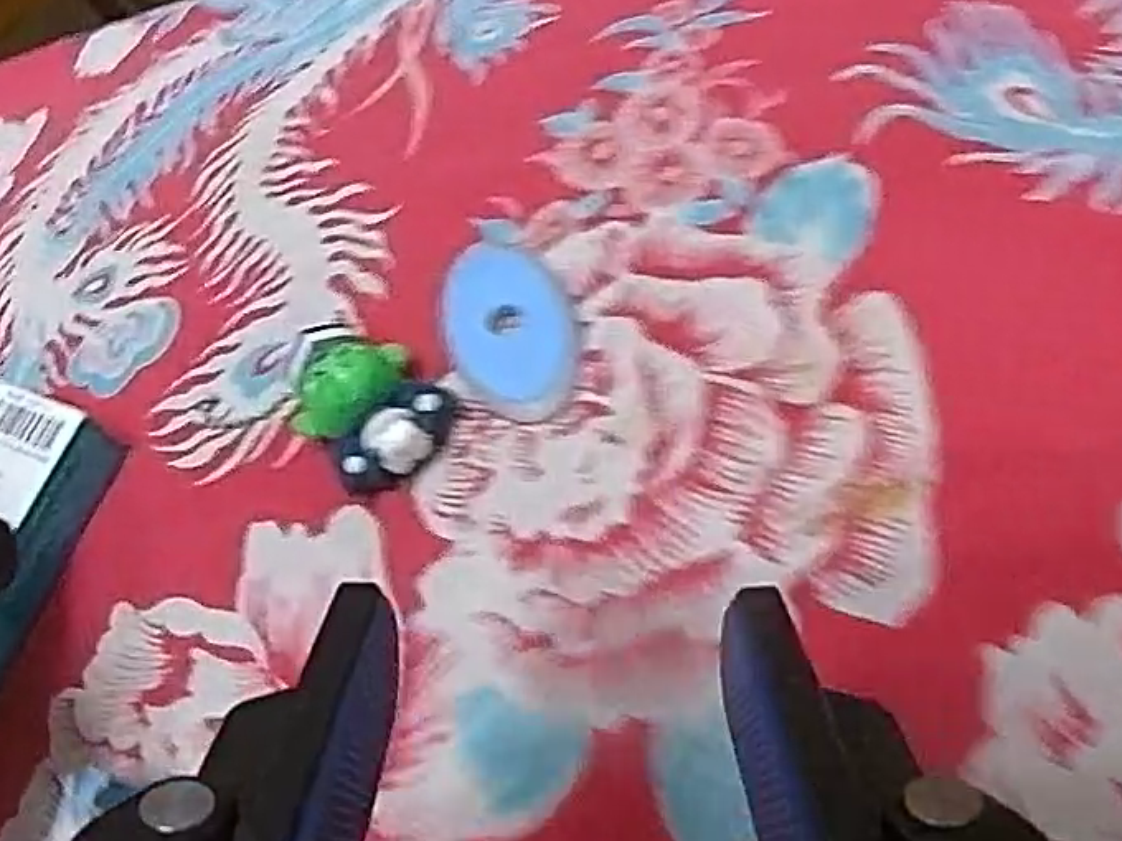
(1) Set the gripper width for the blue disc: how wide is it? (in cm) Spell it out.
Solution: three centimetres
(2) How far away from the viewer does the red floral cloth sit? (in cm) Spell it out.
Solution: twenty centimetres
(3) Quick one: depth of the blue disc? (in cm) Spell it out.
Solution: twenty-three centimetres
